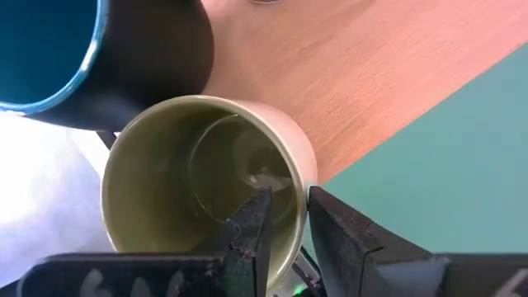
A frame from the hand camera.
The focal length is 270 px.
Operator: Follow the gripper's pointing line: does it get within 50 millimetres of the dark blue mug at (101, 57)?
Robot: No.
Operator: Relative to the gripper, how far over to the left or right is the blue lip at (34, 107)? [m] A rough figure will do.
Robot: 0.10 metres to the left, more or less.
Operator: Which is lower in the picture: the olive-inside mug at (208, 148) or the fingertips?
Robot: The fingertips are lower in the picture.
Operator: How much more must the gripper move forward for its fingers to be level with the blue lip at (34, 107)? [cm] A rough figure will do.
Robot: 1 centimetre more.
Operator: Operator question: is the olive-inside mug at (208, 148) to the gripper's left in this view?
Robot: Yes.
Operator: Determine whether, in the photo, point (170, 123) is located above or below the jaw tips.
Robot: Point (170, 123) appears above the jaw tips in the photo.
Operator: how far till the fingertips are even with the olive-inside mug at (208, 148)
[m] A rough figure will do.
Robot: Close to 0.07 metres.
